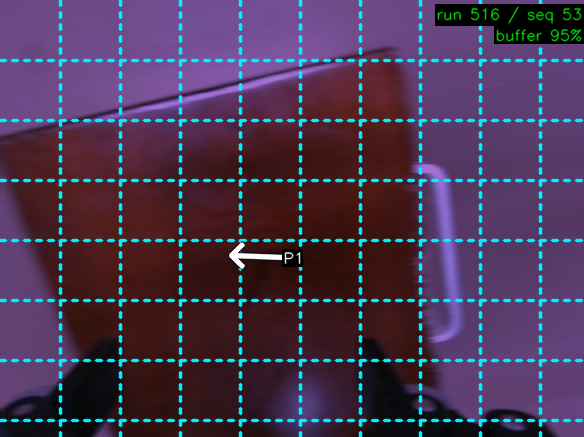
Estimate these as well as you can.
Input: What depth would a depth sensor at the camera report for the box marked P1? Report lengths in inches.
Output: 10.8 in
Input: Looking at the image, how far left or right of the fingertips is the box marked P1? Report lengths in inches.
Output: 0.5 in left
